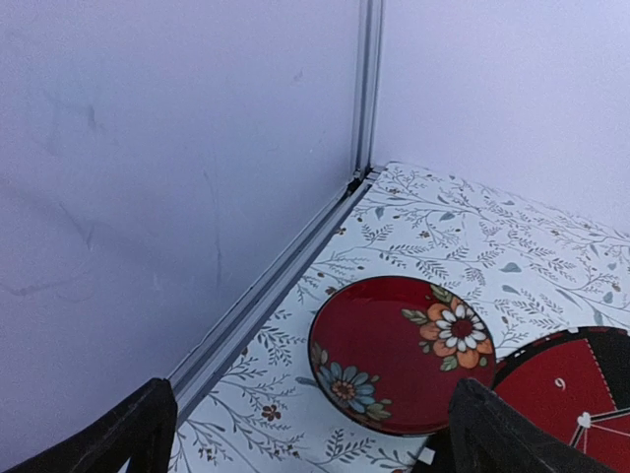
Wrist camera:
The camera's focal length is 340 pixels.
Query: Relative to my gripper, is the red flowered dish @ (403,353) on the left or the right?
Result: right
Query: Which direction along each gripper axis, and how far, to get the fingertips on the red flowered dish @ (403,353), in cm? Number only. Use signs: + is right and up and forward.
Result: (7.5, -11.8, 13.2)
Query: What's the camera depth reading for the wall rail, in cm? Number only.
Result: 34.0
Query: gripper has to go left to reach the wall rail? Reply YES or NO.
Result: YES.
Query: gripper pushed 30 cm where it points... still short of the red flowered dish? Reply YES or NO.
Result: NO.
